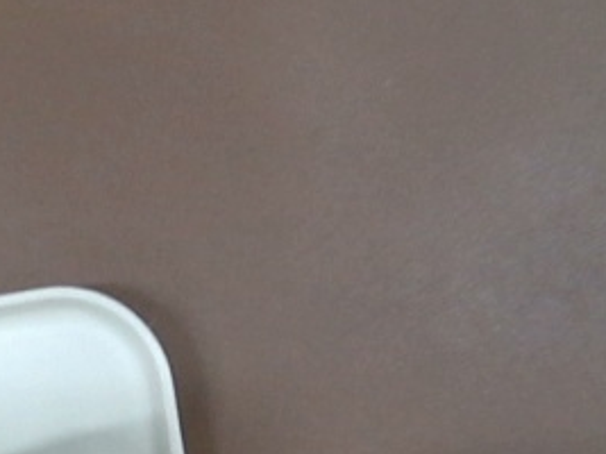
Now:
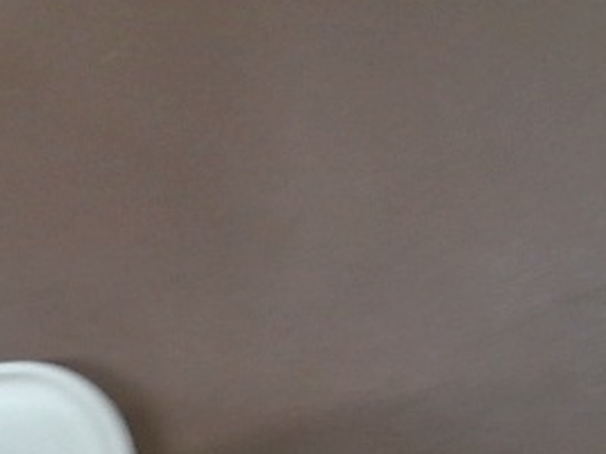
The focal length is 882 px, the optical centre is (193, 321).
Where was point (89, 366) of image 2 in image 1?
[121, 289]
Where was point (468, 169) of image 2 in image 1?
[490, 64]
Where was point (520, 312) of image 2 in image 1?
[551, 204]
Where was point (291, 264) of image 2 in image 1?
[318, 172]
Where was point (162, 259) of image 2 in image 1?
[187, 176]
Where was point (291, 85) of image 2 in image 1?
out of view
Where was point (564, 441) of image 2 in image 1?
[602, 330]
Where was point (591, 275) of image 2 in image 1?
out of view
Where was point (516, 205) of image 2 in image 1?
[541, 97]
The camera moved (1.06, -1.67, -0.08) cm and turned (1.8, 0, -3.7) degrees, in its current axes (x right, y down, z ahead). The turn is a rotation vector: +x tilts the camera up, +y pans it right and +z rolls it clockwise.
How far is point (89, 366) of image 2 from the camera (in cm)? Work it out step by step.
Same point in image 1: (121, 289)
Lens distortion: small
Without the rotation = (121, 289) rotated by (-1.8, 0, 3.7) degrees = (122, 312)
Parallax in y = 312 - 366 = -54 px
Pixels from centre = 312 - 321 = -9 px
Depth = (focal length * move down - pixels from centre * move ahead) / parallax = (882 * (-1.67) - (-9) * (-0.08)) / (-54) = (-1472.94 - 0.72) / (-54) = -1473.66 / (-54) = 27.3 cm
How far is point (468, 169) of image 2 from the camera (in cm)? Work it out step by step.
Same point in image 1: (490, 64)
Lens distortion: small
Without the rotation = (490, 64) rotated by (-1.8, 0, 3.7) degrees = (502, 113)
Parallax in y = 113 - 169 = -56 px
Pixels from centre = 113 - 321 = -208 px
Depth = (focal length * move down - pixels from centre * move ahead) / parallax = (882 * (-1.67) - (-208) * (-0.08)) / (-56) = (-1472.94 - 16.64) / (-56) = -1489.58 / (-56) = 26.6 cm
